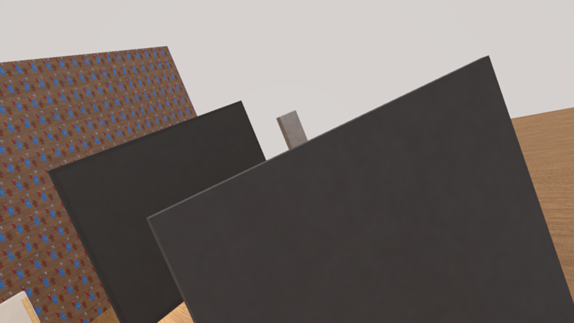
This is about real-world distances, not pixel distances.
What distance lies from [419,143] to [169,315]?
0.82 meters

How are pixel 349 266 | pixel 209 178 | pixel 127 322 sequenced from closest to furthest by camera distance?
1. pixel 349 266
2. pixel 127 322
3. pixel 209 178

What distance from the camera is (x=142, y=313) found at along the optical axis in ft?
3.01

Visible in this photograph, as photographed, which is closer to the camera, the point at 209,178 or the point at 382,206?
the point at 382,206

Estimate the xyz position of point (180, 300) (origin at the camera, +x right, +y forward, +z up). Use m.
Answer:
(-0.223, 0.992, -0.290)

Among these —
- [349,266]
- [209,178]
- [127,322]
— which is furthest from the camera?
[209,178]

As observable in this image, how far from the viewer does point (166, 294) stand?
0.97 m

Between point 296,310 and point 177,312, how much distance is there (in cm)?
62.8

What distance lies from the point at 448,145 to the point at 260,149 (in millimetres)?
521

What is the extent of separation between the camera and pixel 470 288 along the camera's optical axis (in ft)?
3.20

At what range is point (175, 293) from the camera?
98.7 cm

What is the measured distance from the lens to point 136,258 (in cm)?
93.5

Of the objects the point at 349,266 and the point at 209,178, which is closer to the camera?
the point at 349,266

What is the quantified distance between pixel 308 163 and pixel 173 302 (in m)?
0.43

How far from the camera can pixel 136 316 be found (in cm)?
90.7

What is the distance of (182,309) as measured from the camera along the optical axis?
1293 millimetres

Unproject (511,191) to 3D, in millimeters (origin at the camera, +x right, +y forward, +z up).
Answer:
(505, 1067, -67)

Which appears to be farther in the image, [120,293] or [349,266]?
[120,293]

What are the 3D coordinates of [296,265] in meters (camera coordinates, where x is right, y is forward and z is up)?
(0.015, 0.780, -0.170)

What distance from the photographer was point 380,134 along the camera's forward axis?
2.927 ft

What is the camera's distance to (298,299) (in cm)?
77.7

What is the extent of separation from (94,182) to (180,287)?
0.34 metres

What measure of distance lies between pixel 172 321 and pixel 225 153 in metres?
0.46
